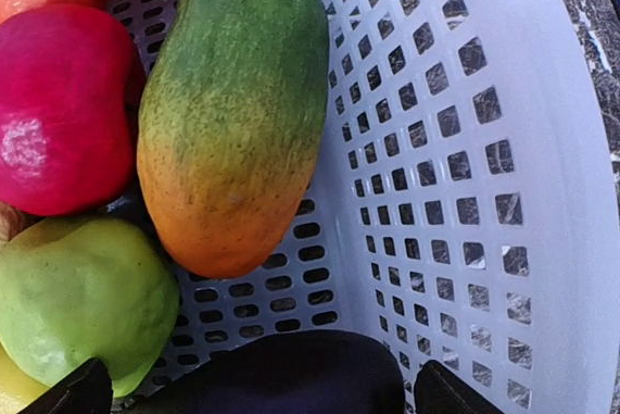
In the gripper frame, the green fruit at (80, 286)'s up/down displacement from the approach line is 1.0 inches up.
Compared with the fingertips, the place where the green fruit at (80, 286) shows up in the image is higher.
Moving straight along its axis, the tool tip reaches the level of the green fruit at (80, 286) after 0.5 inches.
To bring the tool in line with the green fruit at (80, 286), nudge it left.
